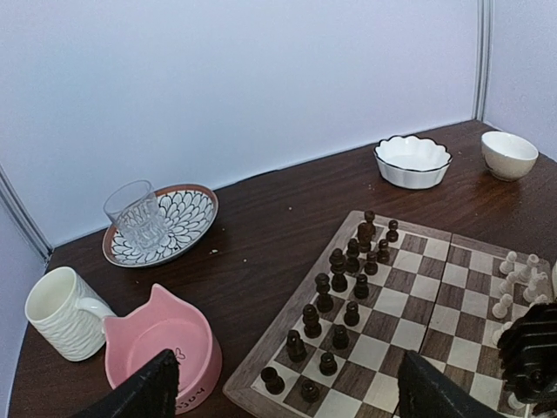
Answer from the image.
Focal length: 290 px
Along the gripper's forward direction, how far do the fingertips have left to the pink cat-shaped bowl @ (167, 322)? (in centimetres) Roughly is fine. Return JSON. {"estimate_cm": 17}
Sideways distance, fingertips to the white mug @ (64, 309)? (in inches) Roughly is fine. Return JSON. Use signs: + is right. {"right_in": -10}
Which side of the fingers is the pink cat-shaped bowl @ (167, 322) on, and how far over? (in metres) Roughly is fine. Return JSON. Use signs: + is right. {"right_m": -0.14}
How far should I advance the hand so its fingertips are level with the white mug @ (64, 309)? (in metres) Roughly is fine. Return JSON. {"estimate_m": 0.12}
